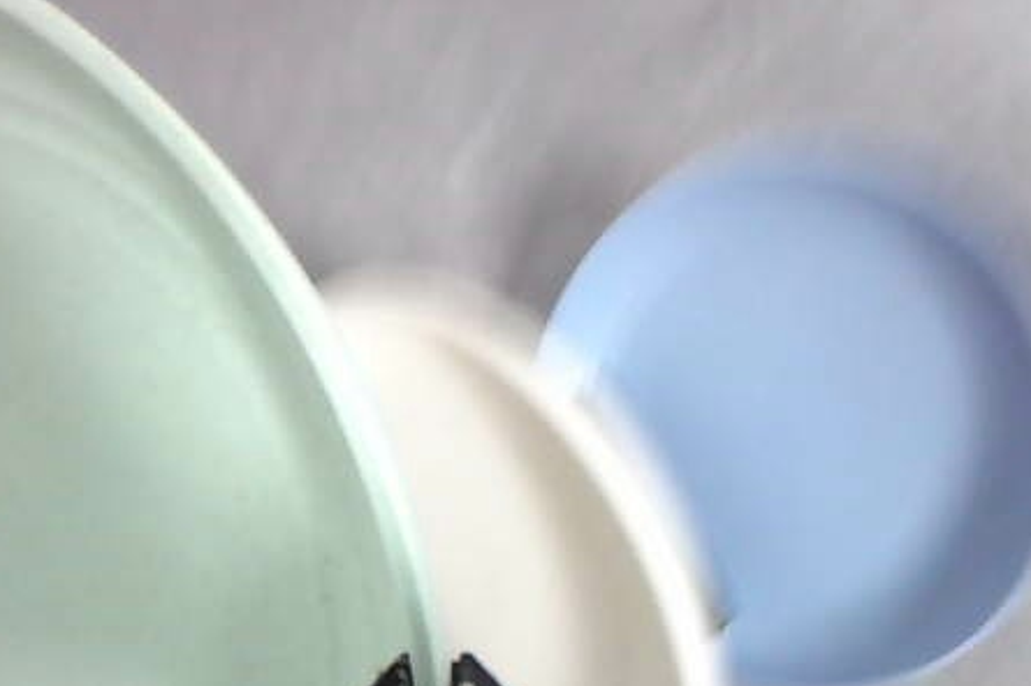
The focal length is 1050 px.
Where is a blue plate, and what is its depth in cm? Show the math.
Location: (816, 348)
Edges: (689, 173), (969, 637)
Apparent size = sqrt((969 - 689)^2 + (637 - 173)^2) = 542 px
Physical size ≈ 18.8 cm
Distance = focal length * physical size / apparent size = 1050 * 18.8 / 542 = 36.4 cm
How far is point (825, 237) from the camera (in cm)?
37.1
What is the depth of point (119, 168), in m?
0.14
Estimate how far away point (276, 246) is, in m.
0.13
